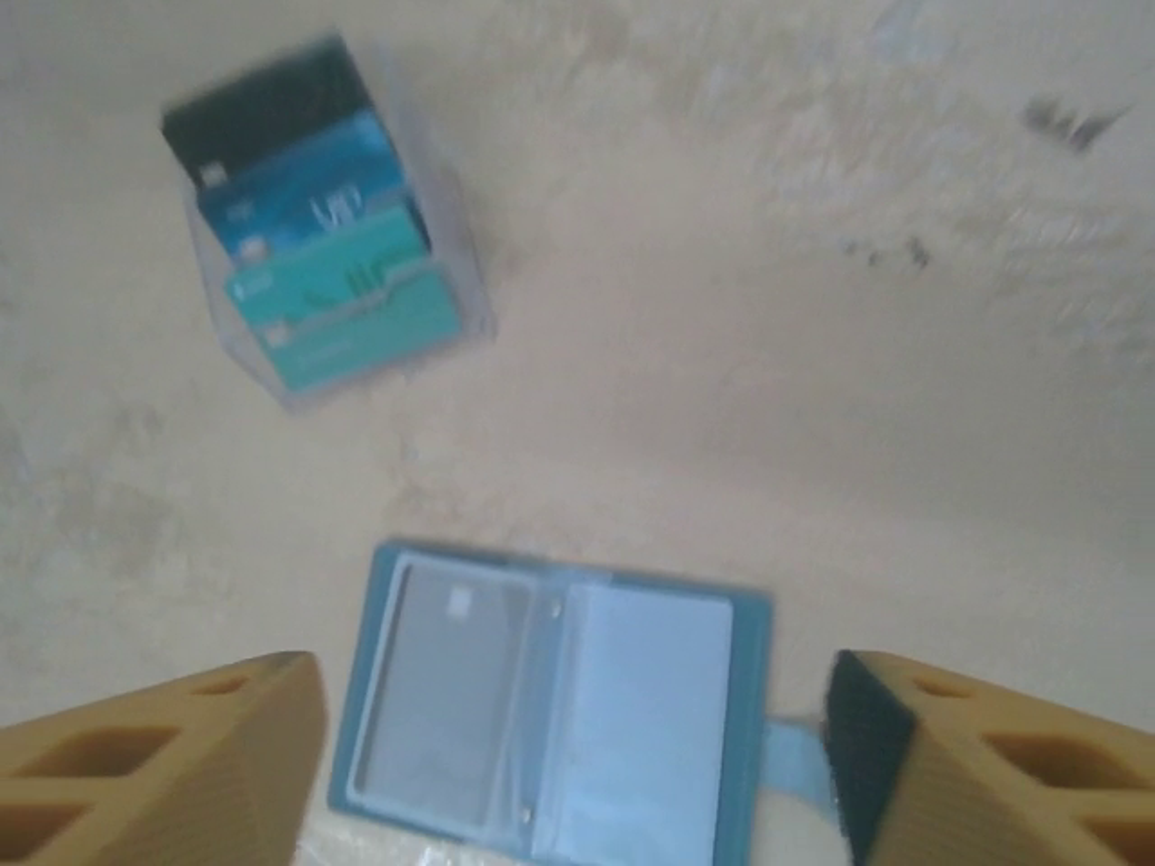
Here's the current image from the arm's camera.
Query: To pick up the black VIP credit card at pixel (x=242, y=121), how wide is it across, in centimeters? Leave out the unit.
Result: 3.3
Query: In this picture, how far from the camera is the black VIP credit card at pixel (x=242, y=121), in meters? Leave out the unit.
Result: 0.299
